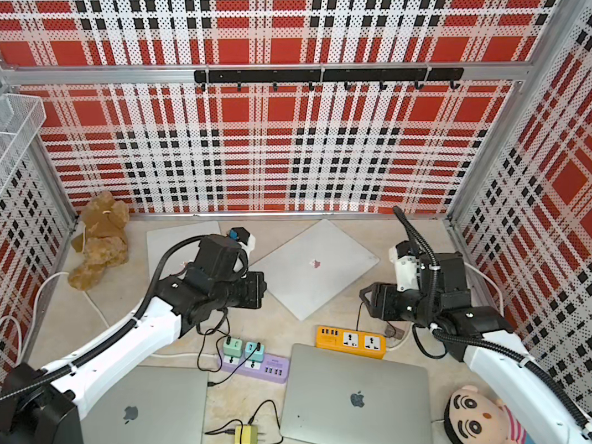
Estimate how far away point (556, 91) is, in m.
0.87
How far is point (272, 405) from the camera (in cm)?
86.2
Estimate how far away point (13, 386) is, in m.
0.42
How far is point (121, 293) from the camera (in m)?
1.07
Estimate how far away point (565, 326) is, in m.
0.86
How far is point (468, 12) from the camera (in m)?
0.83
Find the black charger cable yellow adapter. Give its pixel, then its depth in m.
(246, 437), 0.811 m
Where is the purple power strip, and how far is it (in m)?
(274, 367), 0.893 m
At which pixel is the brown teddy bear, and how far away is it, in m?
(103, 241), 0.971 m
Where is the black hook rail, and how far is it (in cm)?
(312, 76), 90.6 cm
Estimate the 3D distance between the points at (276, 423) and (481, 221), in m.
0.81
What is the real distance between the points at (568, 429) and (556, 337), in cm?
55.0
